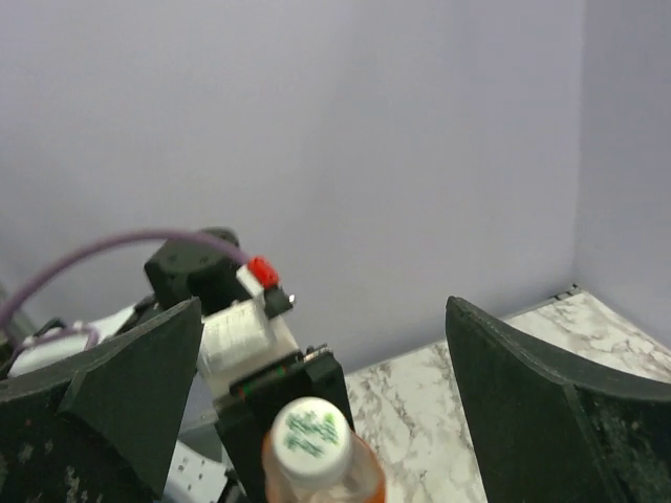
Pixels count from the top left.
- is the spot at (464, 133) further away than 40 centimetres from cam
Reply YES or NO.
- YES.
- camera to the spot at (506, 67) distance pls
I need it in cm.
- 67.3 centimetres.
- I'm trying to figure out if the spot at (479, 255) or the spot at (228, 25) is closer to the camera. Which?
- The spot at (228, 25).
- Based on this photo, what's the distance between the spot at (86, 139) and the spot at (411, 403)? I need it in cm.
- 69.4 centimetres.
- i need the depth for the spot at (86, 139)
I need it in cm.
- 57.5 centimetres.
